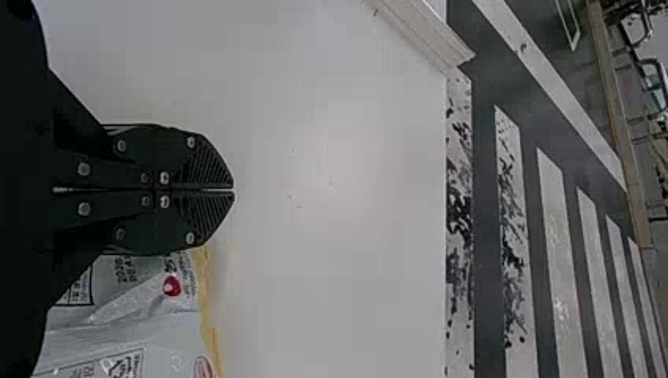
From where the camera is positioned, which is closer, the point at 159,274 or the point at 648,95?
the point at 159,274

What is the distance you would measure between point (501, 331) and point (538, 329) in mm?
487

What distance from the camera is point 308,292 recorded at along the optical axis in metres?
0.253

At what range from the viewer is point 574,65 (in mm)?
4582

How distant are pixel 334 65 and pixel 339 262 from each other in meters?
0.186

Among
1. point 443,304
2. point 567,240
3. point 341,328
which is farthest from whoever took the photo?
point 567,240

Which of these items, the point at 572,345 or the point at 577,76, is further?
the point at 577,76

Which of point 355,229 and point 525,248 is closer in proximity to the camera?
point 355,229

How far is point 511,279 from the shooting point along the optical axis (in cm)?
208.1

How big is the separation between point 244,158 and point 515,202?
2484 mm

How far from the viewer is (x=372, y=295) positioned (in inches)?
11.56

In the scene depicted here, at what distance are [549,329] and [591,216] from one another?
1888mm

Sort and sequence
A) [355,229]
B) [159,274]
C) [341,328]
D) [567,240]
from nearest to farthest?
1. [159,274]
2. [341,328]
3. [355,229]
4. [567,240]

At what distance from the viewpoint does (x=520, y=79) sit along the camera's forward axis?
118.73 inches

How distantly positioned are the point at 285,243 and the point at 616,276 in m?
4.693

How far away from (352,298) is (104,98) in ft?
0.720

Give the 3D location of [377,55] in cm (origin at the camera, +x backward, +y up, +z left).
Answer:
(-37.7, 14.6, -4.2)

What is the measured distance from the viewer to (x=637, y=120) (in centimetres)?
554.5

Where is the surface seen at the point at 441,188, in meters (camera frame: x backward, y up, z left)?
(-0.402, -0.001, -0.120)

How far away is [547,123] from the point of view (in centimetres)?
324.5

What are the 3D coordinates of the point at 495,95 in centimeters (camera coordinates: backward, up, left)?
(-254.1, 68.9, -116.4)

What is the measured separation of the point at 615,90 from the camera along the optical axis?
5.606 meters

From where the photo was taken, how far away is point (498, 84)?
2636 mm
